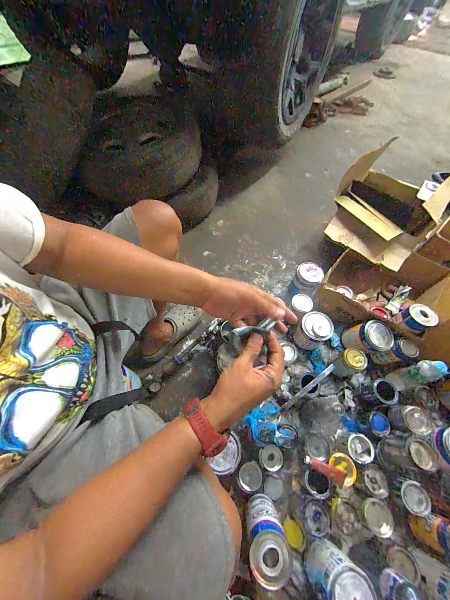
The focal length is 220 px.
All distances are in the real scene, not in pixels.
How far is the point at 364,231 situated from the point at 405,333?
425 mm

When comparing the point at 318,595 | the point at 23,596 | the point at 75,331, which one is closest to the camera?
the point at 23,596

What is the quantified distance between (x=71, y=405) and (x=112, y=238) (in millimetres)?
269

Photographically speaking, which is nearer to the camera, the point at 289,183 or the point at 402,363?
the point at 402,363

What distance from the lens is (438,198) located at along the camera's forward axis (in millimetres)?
798

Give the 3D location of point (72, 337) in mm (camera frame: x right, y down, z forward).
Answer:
(-246, 60, 350)

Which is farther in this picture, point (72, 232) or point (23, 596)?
point (72, 232)

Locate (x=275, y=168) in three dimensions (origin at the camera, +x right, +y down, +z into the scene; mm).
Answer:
(336, -865, 1430)

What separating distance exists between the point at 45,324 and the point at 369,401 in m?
0.88

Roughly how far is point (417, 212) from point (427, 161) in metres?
0.96

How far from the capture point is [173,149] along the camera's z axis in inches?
32.88

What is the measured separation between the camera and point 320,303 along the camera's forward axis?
86.4cm

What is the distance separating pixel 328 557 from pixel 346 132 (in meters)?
2.28

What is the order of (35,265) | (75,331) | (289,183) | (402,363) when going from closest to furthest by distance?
1. (35,265)
2. (75,331)
3. (402,363)
4. (289,183)

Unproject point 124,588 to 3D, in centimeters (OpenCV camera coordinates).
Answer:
(-10.8, 30.9, 23.3)

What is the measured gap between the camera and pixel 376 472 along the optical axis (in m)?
0.61

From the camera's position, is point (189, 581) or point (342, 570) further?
point (342, 570)

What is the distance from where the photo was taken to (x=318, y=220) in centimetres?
119.5

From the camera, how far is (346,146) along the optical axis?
5.074ft

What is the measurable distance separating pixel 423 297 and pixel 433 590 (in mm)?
821

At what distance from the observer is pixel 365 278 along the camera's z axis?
3.282 ft

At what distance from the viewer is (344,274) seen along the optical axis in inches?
40.99

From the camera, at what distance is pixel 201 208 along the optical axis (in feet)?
3.57
